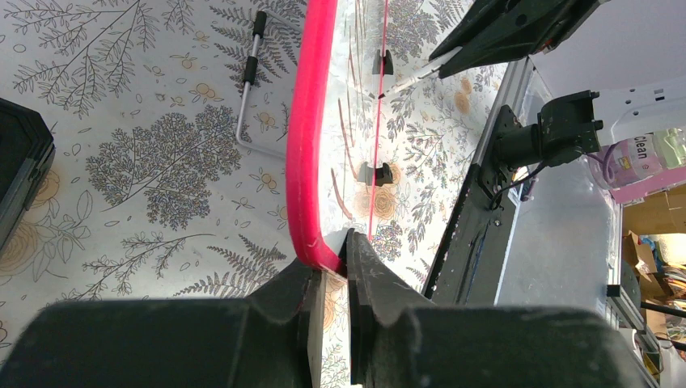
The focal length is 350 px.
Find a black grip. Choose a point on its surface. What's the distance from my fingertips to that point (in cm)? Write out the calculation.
Where the fingertips would meet: at (339, 241), depth ≈ 14.9 cm
Black grip: at (251, 65), depth ≈ 32.9 cm
Ahead = object depth − fingertip depth = 32.9 − 14.9 = 18.0 cm
Right of the fingertips ≈ -8.7 cm
Down from the fingertips ≈ -14.5 cm
Distance = √(ahead² + right² + down²) = √(18.0² + (-8.7)² + (-14.5)²) = 24.7 cm
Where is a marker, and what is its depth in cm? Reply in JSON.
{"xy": [432, 66], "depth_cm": 29.8}
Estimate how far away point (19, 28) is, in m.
0.235
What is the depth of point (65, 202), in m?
0.231
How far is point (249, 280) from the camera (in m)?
0.297
